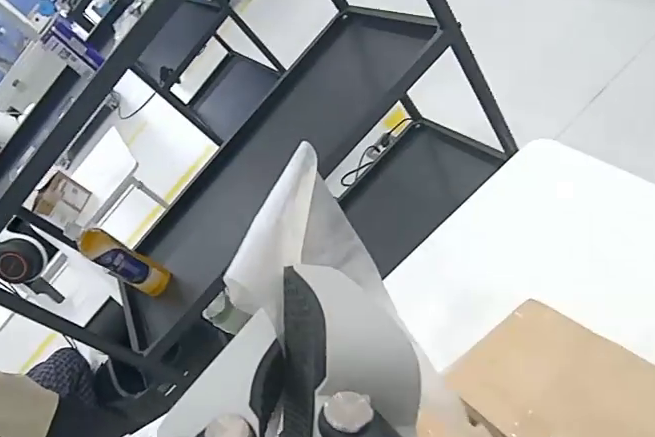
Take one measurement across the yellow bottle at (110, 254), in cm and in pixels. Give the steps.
True size ≈ 17.8 cm
Edges: (80, 236), (165, 288)
Size in the image = √((165 − 80)² + (288 − 236)²) = 100 px
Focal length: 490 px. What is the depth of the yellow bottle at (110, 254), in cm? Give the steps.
Distance from the camera = focal length × true size ÷ size in the image = 490 × 17.8 ÷ 100 = 87.2 cm
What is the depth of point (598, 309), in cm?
56.0
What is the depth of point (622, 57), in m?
1.315
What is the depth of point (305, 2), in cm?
283.8
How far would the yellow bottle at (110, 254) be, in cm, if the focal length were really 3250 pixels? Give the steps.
Distance from the camera = focal length × true size ÷ size in the image = 3250 × 17.8 ÷ 100 = 578.5 cm
